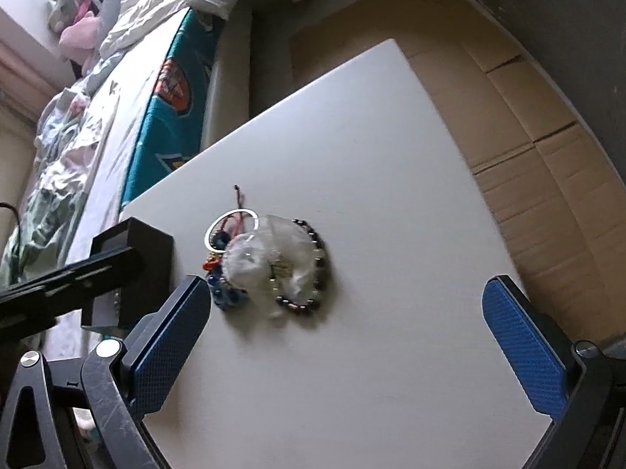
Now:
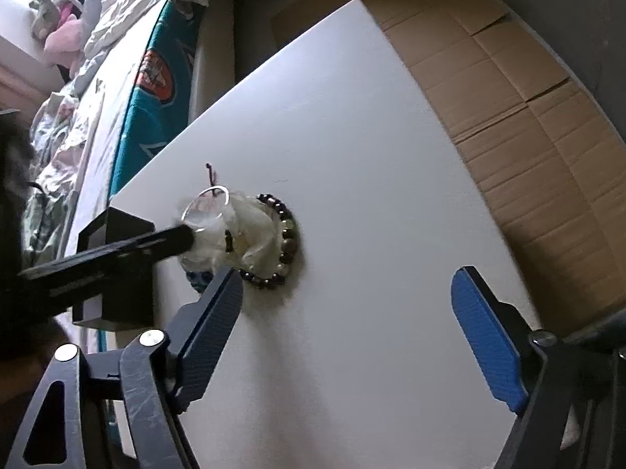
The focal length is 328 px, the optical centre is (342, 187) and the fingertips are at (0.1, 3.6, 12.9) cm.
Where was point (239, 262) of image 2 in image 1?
[281, 289]
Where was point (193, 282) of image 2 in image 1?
[219, 301]
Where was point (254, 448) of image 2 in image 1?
[277, 462]
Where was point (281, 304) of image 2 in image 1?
[315, 329]
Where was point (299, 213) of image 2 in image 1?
[332, 243]
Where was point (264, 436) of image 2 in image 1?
[288, 452]
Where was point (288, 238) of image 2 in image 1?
[321, 266]
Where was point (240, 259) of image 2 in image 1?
[283, 287]
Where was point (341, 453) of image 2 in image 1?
[365, 467]
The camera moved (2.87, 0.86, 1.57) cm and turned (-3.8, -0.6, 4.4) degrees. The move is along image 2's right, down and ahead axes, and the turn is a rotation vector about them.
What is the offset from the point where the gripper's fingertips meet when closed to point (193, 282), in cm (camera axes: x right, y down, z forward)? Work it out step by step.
Same point in image 1: (219, 301)
Lens distortion: too large to triangulate
Depth ~ 22.9 cm
Right of the camera ~ -11.6 cm
Down from the camera ~ 7.5 cm
Offset = (right, down, depth) - fingertips = (-11.6, 7.5, 22.9) - (0.1, 3.6, 12.9) = (-11.7, 3.9, 10.0) cm
If I closed now, would that point be between the fingertips? no
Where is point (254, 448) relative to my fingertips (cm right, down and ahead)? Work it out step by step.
Same point in image 1: (277, 462)
Lens distortion: too large to triangulate
Depth ~ 16.6 cm
Right of the camera ~ -6.1 cm
Down from the camera ~ 18.0 cm
Offset = (right, down, depth) - fingertips = (-6.1, 18.0, 16.6) - (0.1, 3.6, 12.9) = (-6.2, 14.4, 3.7) cm
If I closed now, would that point be between the fingertips? no
